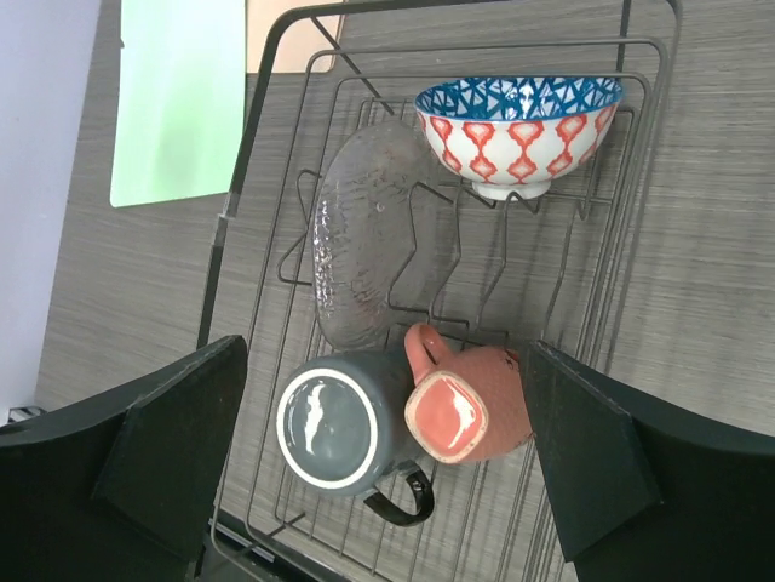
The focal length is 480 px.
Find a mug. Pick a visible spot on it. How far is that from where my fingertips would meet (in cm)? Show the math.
Where the fingertips would meet: pixel (380, 348), depth ≈ 14.9 cm
Mug: pixel (343, 433), depth ≈ 27.6 cm
Ahead = object depth - fingertip depth = 27.6 - 14.9 = 12.7 cm
Right of the fingertips ≈ -2.4 cm
Down from the fingertips ≈ 6.5 cm
Total distance = sqrt(ahead^2 + right^2 + down^2) = sqrt(12.7^2 + (-2.4)^2 + 6.5^2) = 14.5 cm
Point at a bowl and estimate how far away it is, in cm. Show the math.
Position in the image: (512, 133)
Opposite edges: (427, 140), (604, 136)
Apparent span = sqrt((604 - 427)^2 + (140 - 136)^2) = 177 px
True span ≈ 9.4 cm
Depth = focal length * true span / apparent span = 480 * 9.4 / 177 = 25.5 cm
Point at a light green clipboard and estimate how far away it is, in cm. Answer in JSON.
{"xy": [182, 85], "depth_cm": 52.8}
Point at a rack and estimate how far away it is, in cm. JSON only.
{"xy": [583, 224], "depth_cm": 32.4}
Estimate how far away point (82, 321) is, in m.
0.595
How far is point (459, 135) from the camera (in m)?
0.245
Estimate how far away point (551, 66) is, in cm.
34.1
